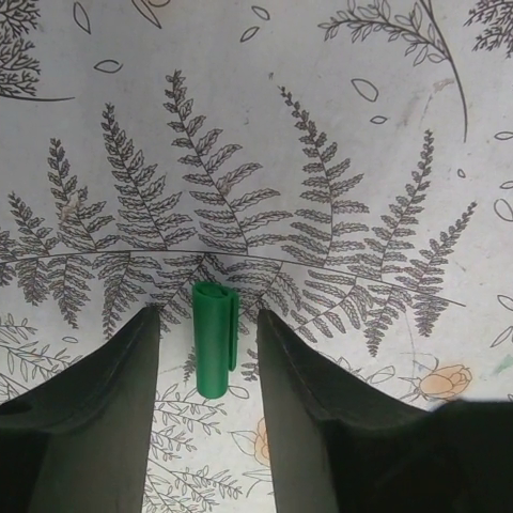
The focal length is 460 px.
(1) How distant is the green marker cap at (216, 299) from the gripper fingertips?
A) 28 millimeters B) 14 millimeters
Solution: B
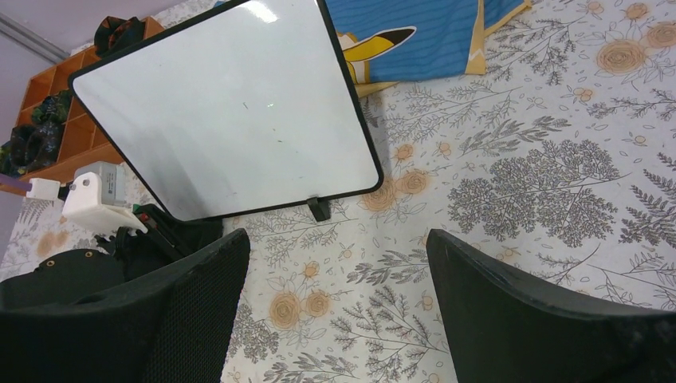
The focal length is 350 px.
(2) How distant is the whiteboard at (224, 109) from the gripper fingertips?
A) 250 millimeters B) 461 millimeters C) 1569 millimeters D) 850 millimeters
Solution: A
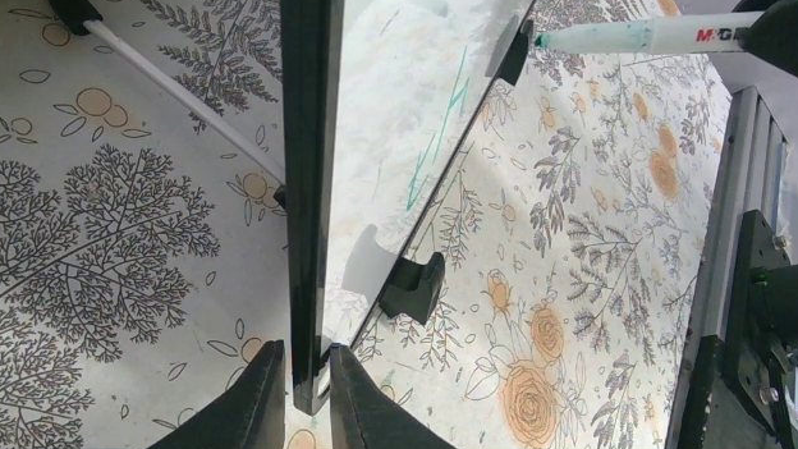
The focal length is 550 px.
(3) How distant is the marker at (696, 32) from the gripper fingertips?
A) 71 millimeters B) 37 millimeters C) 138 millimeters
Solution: C
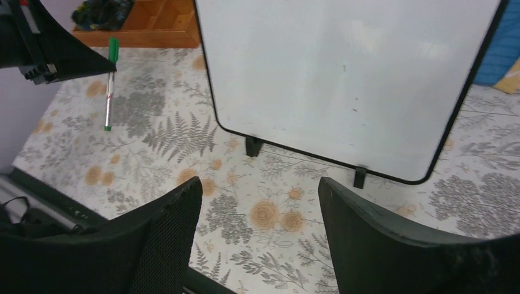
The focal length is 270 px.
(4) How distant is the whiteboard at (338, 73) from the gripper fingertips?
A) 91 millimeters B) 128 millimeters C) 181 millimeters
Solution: C
